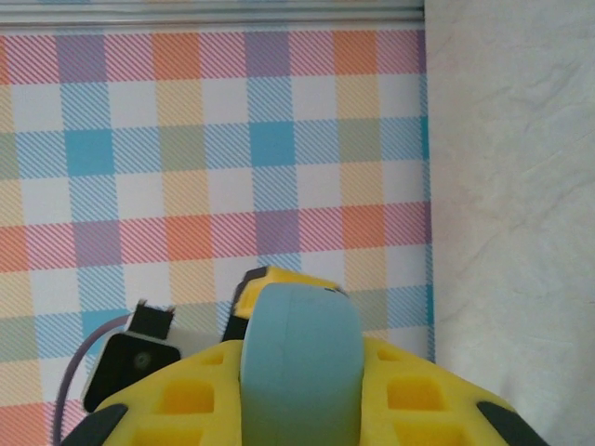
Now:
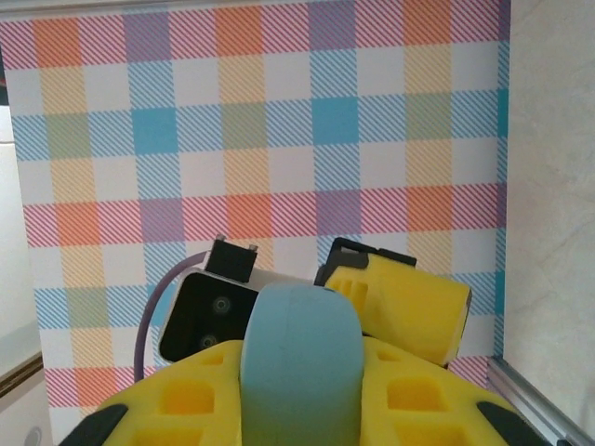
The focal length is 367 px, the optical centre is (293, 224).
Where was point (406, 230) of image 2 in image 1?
[343, 248]
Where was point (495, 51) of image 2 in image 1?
[416, 83]
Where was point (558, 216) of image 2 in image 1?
[471, 231]
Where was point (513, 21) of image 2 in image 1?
[428, 57]
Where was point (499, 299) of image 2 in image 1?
[431, 310]
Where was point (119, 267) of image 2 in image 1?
[50, 293]
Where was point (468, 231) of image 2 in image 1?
[400, 247]
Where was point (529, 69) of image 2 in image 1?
[443, 99]
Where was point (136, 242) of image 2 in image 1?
[68, 267]
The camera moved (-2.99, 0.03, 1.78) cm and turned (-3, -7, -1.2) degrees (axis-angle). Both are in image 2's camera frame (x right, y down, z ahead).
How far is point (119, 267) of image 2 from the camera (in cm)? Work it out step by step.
In image 1: (50, 293)
Lens distortion: small
Corrected for the turn = (50, 293) rotated by (3, 7, 1.2) degrees = (110, 265)
Disparity in x = 110 − 119 = -9 px, too small to triangulate
Depth ≈ 74.2 cm
